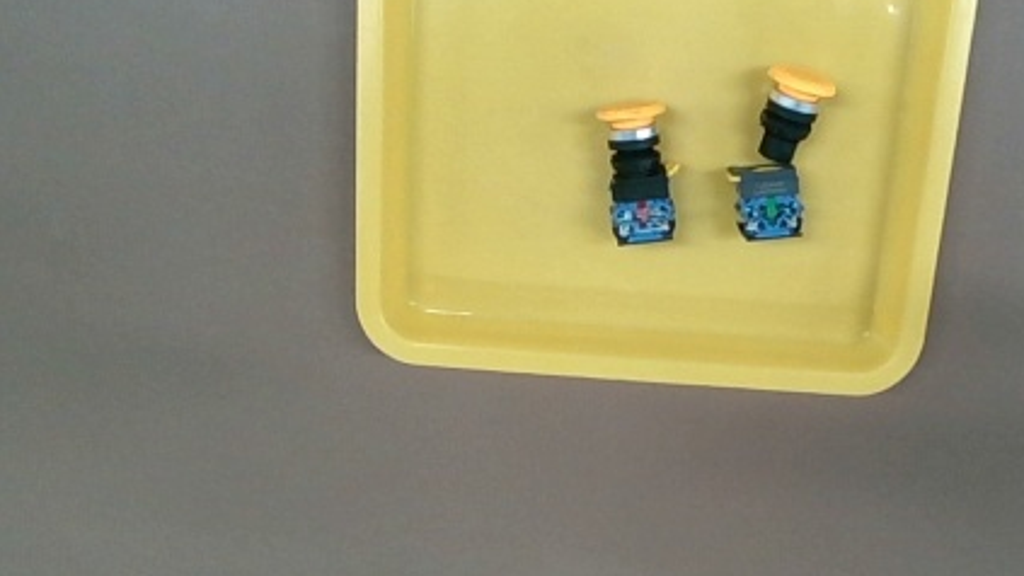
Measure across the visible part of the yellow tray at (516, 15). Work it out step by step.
Actual span ≈ 33.1 cm
Edge pixels: (358, 122), (950, 165)
Apparent span = √((950 − 358)² + (165 − 122)²) = 594 px
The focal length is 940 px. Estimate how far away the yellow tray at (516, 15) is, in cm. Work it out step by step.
Distance from the camera = focal length × actual span ÷ apparent span = 940 × 33.1 ÷ 594 = 52.4 cm
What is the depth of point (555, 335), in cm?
56.7
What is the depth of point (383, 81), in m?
0.515
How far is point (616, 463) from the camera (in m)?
0.597
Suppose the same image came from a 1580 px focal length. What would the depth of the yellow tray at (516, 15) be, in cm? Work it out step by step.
Distance from the camera = focal length × actual span ÷ apparent span = 1580 × 33.1 ÷ 594 = 88.0 cm
